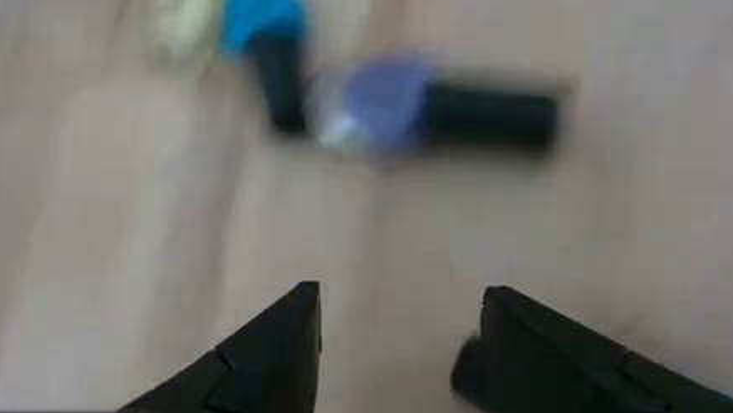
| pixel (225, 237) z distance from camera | 15.9 cm |
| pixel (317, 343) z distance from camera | 9.7 cm |
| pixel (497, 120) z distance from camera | 12.4 cm |
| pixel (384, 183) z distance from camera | 14.2 cm |
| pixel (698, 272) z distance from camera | 10.9 cm |
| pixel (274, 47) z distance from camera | 15.5 cm |
